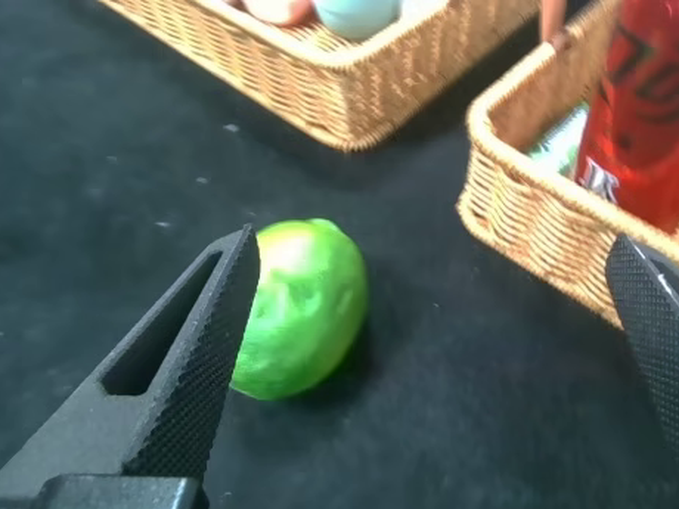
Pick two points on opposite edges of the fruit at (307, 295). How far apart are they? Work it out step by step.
True span ≈ 7.9 cm
Endpoints: (288, 396), (322, 219)
Span in the image = sqrt((322 - 288)^2 + (396 - 219)^2) = 180 px
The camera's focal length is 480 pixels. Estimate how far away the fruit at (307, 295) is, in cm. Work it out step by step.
Distance from the camera = focal length * true span / span in the image = 480 * 7.9 / 180 = 21.1 cm
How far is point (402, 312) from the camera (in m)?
0.25
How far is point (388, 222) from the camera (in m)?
0.29
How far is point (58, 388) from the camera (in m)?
0.24
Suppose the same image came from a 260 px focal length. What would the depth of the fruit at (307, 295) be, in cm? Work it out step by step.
Distance from the camera = focal length * true span / span in the image = 260 * 7.9 / 180 = 11.4 cm
